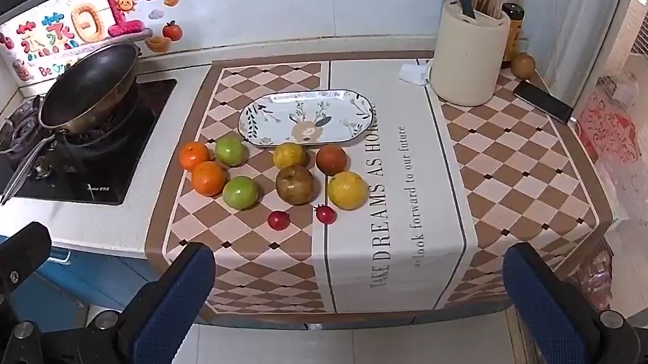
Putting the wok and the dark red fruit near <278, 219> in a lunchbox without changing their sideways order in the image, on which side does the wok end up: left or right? Left.
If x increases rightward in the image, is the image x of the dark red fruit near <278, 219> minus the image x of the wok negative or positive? Positive.
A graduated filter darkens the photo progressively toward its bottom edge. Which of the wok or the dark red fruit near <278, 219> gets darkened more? The dark red fruit.
